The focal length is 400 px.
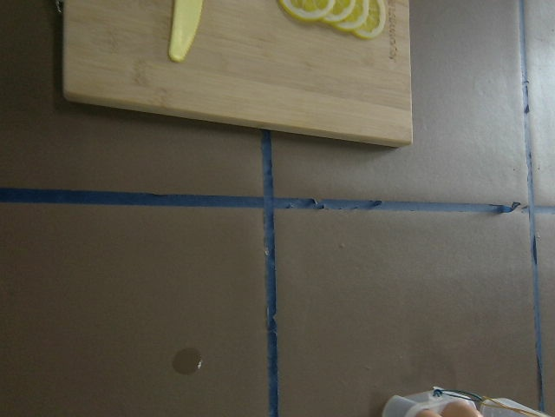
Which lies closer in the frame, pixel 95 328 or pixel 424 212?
pixel 95 328

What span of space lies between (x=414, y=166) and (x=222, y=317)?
26.9 cm

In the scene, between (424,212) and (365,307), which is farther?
(424,212)

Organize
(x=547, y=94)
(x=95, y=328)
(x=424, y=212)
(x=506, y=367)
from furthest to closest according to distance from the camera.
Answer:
1. (x=547, y=94)
2. (x=506, y=367)
3. (x=424, y=212)
4. (x=95, y=328)

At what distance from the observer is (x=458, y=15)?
503mm

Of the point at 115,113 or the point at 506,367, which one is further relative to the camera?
the point at 506,367

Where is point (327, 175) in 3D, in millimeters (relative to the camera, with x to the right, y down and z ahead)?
(49, -35, 402)

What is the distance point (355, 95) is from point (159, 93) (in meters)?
0.192

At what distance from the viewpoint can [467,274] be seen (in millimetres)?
487

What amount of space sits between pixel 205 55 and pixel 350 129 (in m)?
0.154

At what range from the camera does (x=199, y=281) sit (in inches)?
13.36

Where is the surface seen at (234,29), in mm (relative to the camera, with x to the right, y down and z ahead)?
(-37, -153, 342)

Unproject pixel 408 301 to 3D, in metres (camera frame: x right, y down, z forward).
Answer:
(0.144, 0.100, 0.443)

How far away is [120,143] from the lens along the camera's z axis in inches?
12.43

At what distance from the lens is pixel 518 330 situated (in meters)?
0.525

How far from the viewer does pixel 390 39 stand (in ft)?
1.397

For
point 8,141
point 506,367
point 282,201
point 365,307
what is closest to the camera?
point 8,141

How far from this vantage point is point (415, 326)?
0.446 meters

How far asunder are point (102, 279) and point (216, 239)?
9.4 cm

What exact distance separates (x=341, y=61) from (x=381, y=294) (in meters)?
0.241

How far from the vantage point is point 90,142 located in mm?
306

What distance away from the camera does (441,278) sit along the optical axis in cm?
46.7

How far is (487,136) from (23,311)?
53.2cm
